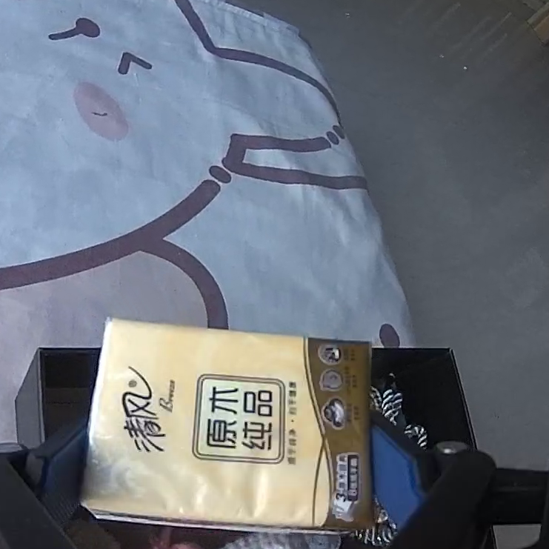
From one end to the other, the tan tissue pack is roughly 6.7 cm.
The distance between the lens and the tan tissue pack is 12.8 cm.
